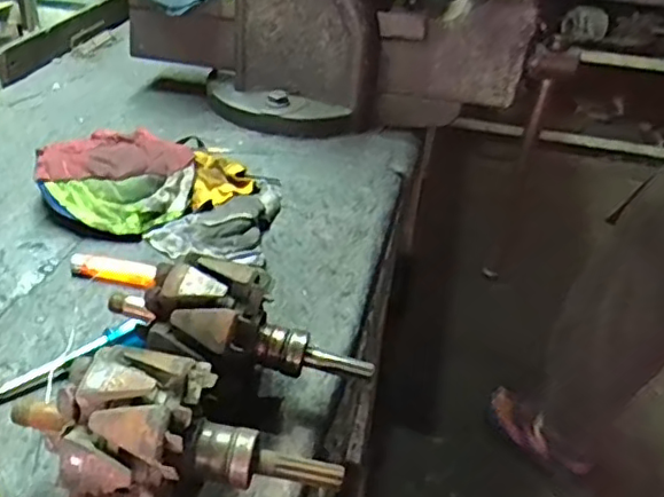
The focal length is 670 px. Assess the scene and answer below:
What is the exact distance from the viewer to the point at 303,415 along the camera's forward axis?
1.634 feet

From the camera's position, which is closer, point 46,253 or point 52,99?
point 46,253

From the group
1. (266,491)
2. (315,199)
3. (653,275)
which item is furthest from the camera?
(653,275)

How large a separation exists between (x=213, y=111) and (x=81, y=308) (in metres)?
0.441

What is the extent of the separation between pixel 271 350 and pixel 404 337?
1343 millimetres

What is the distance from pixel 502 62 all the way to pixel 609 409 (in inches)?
41.01

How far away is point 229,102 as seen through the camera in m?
0.916

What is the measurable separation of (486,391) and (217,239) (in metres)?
1.327

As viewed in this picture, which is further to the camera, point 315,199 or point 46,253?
point 315,199

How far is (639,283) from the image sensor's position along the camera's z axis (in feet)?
4.153

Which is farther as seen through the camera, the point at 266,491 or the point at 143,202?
the point at 143,202

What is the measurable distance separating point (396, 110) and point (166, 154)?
368mm

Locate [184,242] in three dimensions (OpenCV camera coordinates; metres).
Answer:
(-0.149, -0.006, 0.660)

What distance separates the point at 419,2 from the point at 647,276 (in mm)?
670

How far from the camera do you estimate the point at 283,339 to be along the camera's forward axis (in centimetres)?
47.7

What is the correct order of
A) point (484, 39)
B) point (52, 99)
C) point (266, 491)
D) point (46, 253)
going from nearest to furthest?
point (266, 491) → point (46, 253) → point (484, 39) → point (52, 99)

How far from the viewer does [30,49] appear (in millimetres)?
995

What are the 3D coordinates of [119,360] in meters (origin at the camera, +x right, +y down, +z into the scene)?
(-0.128, 0.068, 0.391)

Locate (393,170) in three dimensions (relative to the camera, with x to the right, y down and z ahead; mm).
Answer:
(75, -98, 853)

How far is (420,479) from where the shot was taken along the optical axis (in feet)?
4.998

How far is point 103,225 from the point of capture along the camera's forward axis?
0.643 metres

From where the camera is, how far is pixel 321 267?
66.7 centimetres

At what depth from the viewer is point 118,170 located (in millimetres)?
683
